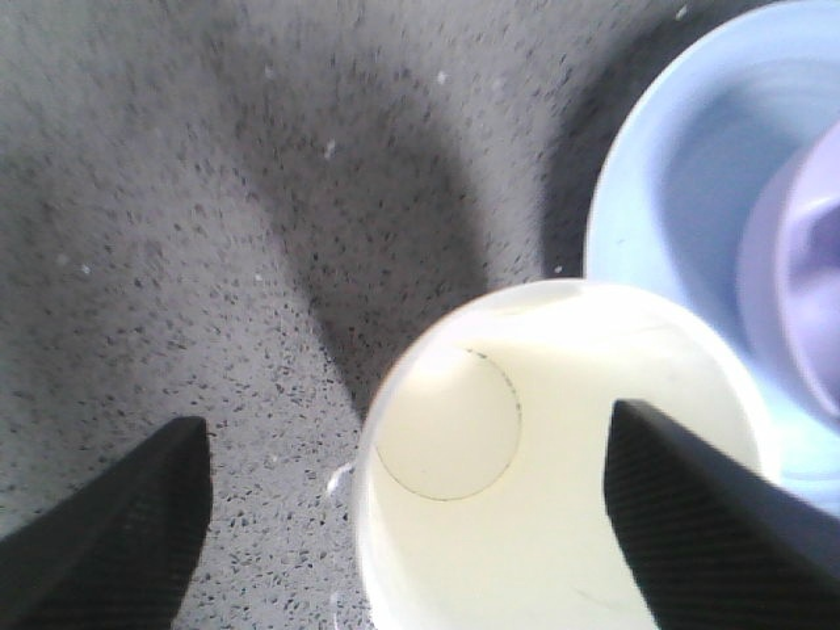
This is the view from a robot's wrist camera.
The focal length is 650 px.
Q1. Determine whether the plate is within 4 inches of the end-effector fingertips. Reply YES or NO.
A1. NO

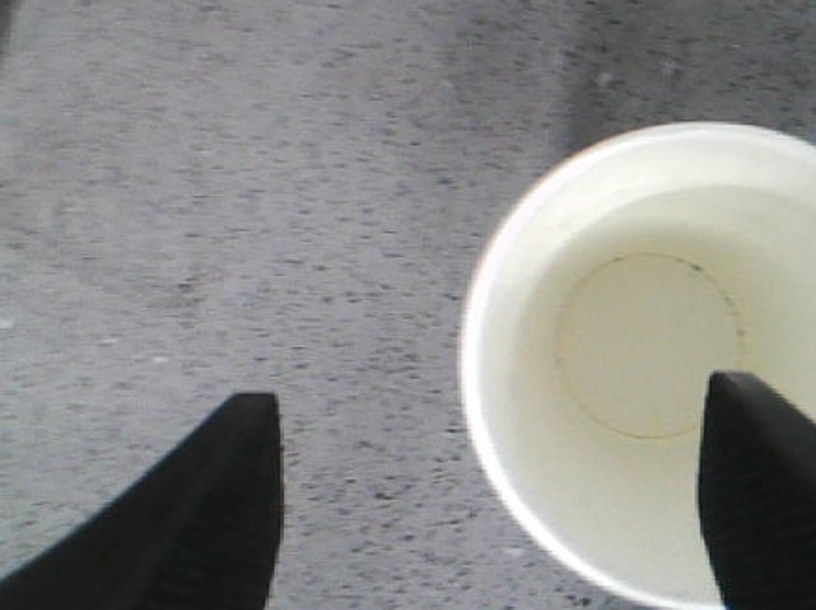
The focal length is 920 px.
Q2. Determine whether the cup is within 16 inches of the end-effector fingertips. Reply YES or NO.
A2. YES

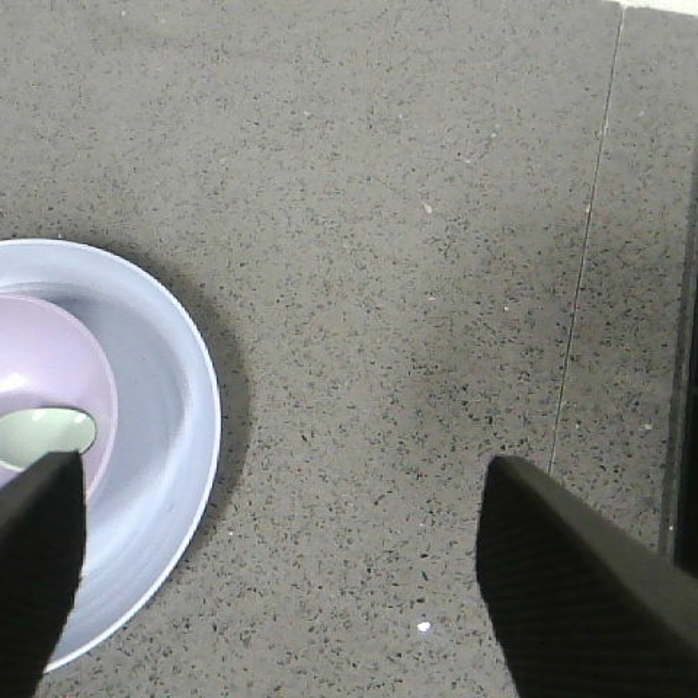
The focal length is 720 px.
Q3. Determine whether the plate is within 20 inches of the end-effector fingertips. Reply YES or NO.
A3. YES

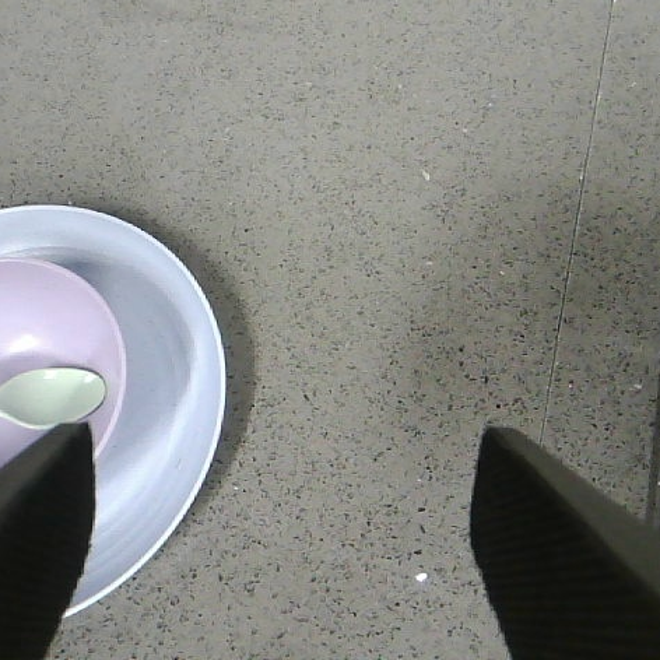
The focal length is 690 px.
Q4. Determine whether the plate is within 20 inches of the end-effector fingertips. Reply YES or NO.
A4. YES

